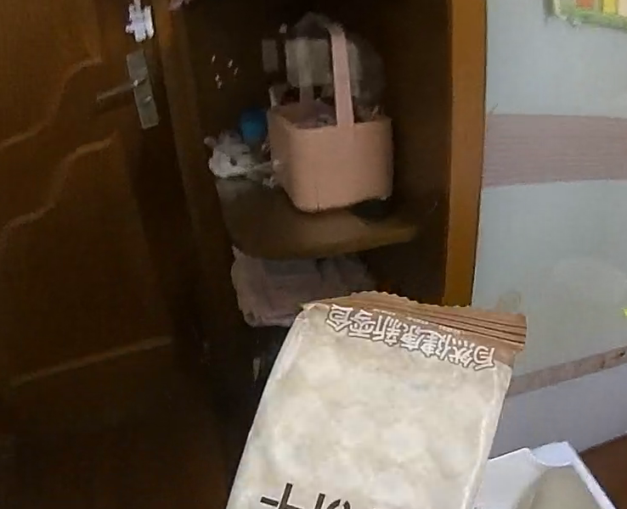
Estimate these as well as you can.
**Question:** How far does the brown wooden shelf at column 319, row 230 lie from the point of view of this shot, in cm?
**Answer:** It's about 86.0 cm away.

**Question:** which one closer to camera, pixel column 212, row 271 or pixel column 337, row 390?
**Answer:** Pixel column 337, row 390, I think.

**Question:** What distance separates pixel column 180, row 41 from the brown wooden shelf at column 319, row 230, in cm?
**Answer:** Around 62.9 cm, point to point.

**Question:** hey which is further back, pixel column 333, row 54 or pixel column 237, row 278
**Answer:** Pixel column 237, row 278 is further away.

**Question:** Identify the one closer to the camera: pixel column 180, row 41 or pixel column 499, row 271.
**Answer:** Pixel column 499, row 271 is closest.

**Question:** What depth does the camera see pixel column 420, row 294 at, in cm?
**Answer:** Looks like 90.2 cm.

